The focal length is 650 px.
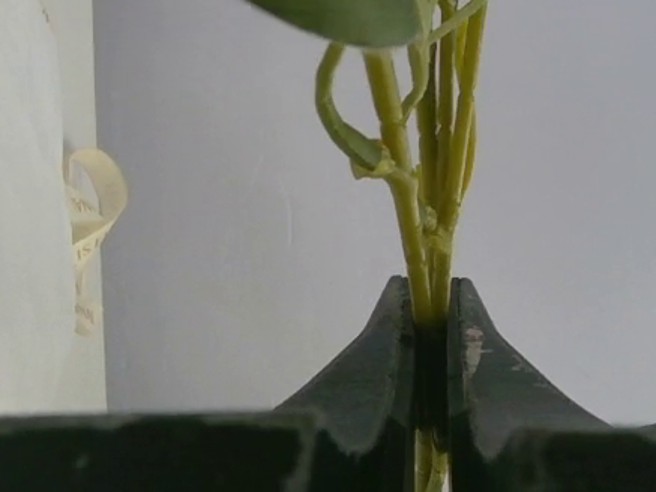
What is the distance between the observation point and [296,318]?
2.223 feet

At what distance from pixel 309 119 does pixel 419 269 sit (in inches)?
22.67

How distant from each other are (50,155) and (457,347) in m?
0.357

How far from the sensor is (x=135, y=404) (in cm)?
66.1

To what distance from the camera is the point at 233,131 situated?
66.7 cm

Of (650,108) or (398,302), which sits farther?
(650,108)

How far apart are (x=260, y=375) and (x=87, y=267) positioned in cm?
22.1

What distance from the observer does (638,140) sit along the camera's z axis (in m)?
0.710

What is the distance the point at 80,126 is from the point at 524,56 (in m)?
0.455

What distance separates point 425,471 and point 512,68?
0.652 metres

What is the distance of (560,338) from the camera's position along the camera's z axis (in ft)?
2.305

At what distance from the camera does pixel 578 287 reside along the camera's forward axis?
0.704m

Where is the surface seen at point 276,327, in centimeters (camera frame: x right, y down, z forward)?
(-4.8, 8.2, 67.6)

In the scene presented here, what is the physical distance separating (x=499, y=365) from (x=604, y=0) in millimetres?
748

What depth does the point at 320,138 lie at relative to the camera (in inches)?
26.61

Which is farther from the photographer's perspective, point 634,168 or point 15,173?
point 634,168

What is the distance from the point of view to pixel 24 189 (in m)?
0.365

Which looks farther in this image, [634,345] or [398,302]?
[634,345]

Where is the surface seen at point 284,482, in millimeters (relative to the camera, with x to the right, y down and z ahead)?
(-2, 12, 33)

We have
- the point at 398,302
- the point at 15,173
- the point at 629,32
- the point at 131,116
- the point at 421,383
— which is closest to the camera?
the point at 421,383

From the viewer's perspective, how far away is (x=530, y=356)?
2.295 ft

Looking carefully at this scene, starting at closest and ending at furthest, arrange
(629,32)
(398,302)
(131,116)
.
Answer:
(398,302), (131,116), (629,32)

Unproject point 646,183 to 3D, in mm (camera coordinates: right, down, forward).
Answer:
(374, -72, 712)
